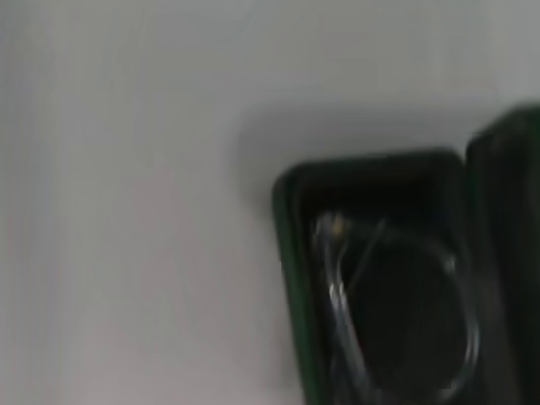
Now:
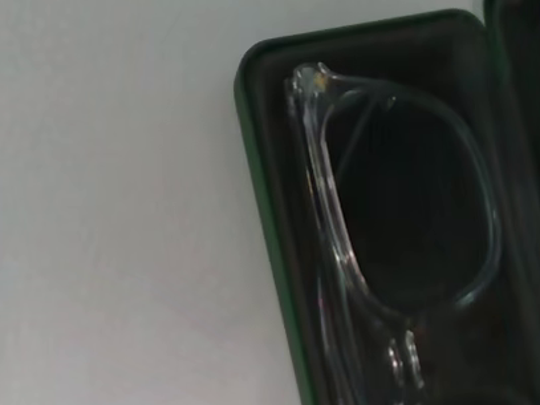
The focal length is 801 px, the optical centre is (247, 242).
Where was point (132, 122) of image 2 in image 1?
[183, 224]
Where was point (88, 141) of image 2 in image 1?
[147, 237]
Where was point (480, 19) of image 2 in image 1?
[458, 161]
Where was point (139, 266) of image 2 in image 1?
[182, 342]
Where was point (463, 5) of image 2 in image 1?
[445, 148]
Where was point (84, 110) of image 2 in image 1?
[146, 212]
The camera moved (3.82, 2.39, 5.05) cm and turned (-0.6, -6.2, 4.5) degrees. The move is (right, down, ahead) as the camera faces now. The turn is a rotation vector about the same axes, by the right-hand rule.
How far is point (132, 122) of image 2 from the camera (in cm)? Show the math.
Same point in image 1: (183, 224)
Lens distortion: small
With the camera's turn undone = (183, 224) rotated by (0.6, 6.2, -4.5) degrees = (268, 217)
Disparity in x = 268 - 132 = 136 px
Pixels from centre = 268 - 247 = 21 px
Depth = (focal length × move right - pixels from centre × move ahead) / disparity = (801 × 3.82 - 21 × 5.05) / 136 = (3059.82 - 106.05) / 136 = 2953.77 / 136 = 21.7 cm
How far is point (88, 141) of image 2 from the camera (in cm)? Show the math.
Same point in image 1: (147, 237)
Lens distortion: small
With the camera's turn undone = (147, 237) rotated by (0.6, 6.2, -4.5) degrees = (234, 233)
Disparity in x = 234 - 88 = 146 px
Pixels from centre = 234 - 247 = -13 px
Depth = (focal length × move right - pixels from centre × move ahead) / disparity = (801 × 3.82 - (-13) × 5.05) / 146 = (3059.82 - (-65.65)) / 146 = 3125.47 / 146 = 21.4 cm
